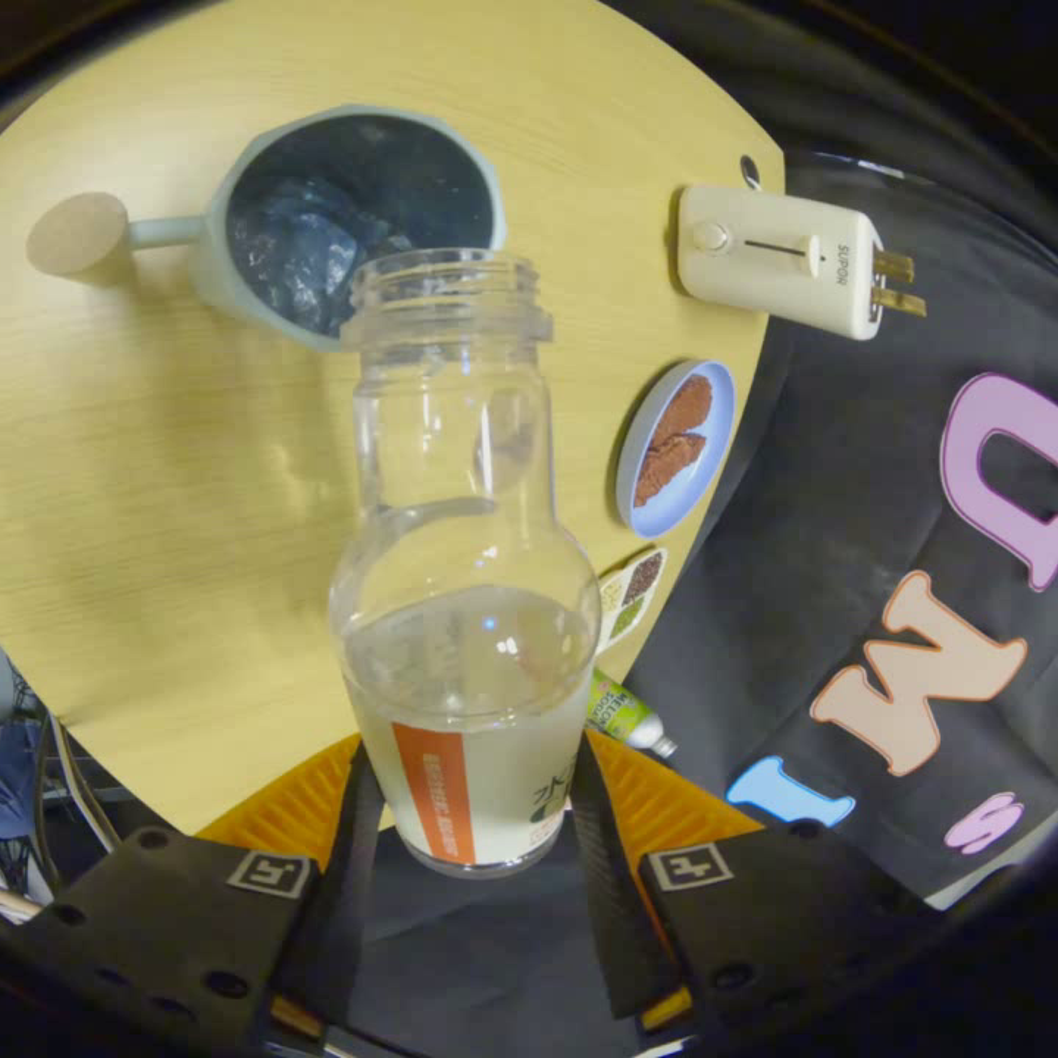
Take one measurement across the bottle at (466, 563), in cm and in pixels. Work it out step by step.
True size ≈ 5.1 cm
Endpoints: (340, 563), (588, 563)
Apparent size = 588 − 340 = 248 px
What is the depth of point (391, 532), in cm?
8.9
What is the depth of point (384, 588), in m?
0.089
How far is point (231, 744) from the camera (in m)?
0.305
